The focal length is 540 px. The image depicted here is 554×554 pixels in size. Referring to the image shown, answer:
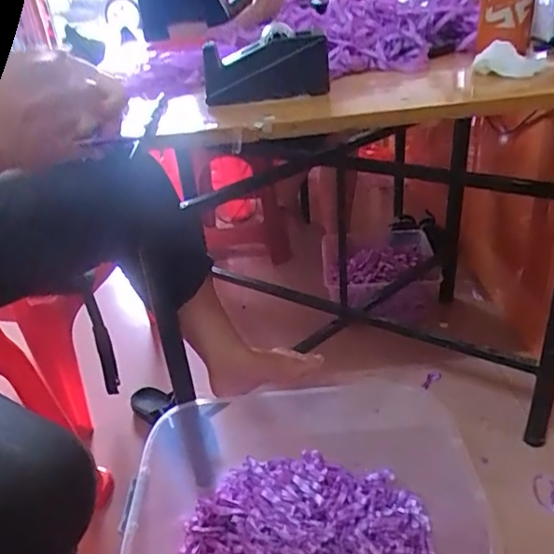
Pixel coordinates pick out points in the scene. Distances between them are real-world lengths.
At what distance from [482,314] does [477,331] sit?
0.058m

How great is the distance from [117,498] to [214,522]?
0.936 feet

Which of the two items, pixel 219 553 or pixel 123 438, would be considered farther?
pixel 123 438

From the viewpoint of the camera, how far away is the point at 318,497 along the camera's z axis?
2.852ft

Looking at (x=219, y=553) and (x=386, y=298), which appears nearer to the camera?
(x=219, y=553)

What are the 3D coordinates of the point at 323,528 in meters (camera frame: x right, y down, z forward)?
(0.071, 0.388, 0.834)

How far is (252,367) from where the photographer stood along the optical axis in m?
0.964

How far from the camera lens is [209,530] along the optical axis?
86.2 cm

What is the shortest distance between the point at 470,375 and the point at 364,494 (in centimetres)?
45.8

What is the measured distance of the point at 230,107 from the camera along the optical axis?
2.012 feet

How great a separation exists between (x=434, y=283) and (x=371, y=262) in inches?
6.69

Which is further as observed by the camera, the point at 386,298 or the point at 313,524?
the point at 386,298

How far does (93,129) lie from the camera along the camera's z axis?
0.540 metres

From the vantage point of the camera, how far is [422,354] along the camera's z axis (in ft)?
4.189

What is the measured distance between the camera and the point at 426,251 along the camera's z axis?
1.461 meters

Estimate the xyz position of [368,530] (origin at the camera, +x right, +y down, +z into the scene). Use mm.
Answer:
(144, 397, 846)

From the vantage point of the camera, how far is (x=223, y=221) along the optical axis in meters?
2.015

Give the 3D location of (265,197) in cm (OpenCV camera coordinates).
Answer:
(-3.9, -26.6, 179.8)

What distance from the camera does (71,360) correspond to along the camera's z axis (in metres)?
1.098

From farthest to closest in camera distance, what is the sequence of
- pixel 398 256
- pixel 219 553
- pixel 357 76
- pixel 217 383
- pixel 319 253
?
pixel 319 253 → pixel 398 256 → pixel 217 383 → pixel 219 553 → pixel 357 76

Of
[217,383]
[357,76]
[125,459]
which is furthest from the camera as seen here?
[125,459]

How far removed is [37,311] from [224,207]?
3.321 ft

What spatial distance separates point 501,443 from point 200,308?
2.148 feet
